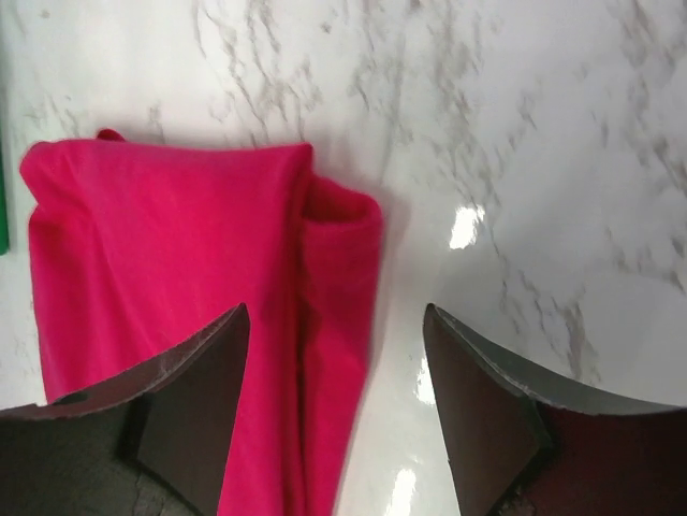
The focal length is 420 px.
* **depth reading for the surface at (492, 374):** 9 centimeters
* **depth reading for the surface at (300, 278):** 17 centimeters
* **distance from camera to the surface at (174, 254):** 20 centimeters
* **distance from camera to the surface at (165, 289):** 22 centimeters
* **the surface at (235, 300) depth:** 18 centimeters
